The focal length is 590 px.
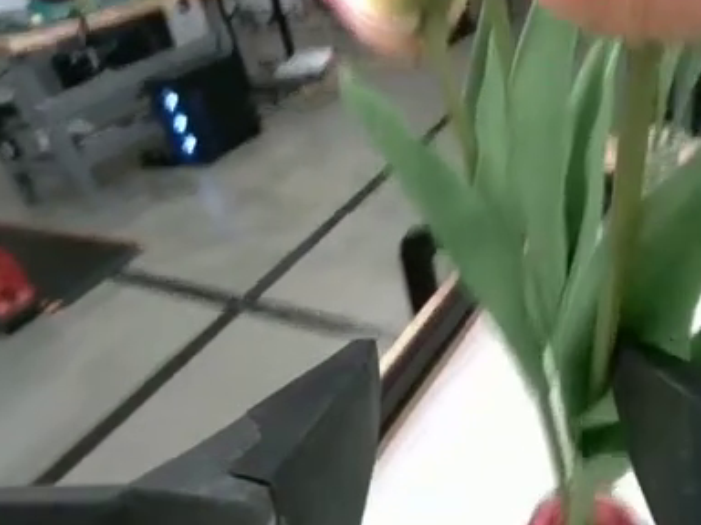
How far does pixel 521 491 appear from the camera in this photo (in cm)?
34.1

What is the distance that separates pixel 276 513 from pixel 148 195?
3.38m

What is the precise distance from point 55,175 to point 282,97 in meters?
1.46

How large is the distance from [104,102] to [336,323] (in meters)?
2.08

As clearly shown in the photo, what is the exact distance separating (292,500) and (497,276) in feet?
0.33

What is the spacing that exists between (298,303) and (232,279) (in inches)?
14.46

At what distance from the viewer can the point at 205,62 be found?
10.782 feet

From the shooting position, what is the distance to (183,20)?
11.951ft

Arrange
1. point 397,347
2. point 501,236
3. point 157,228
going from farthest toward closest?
1. point 157,228
2. point 397,347
3. point 501,236

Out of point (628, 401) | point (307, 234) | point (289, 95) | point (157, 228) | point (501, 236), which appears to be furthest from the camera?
point (289, 95)

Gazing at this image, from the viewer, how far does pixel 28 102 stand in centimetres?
302.0

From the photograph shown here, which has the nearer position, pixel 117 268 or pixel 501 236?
pixel 501 236

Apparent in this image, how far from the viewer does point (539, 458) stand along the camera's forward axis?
35.6cm

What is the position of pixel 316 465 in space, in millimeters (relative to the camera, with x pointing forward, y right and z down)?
(72, -4, 24)

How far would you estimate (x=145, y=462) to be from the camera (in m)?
1.68

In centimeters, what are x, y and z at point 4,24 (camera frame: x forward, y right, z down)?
(295.4, -155.4, -108.6)

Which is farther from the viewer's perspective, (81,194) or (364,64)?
(364,64)

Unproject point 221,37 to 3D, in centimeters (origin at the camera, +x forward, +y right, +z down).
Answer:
(353.7, -72.0, -129.2)

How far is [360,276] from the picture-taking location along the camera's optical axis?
2157 millimetres

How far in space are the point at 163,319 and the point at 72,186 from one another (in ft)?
5.60

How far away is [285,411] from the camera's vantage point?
7.8cm

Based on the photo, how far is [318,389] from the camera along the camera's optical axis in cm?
8.4

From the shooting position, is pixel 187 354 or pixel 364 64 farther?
pixel 364 64
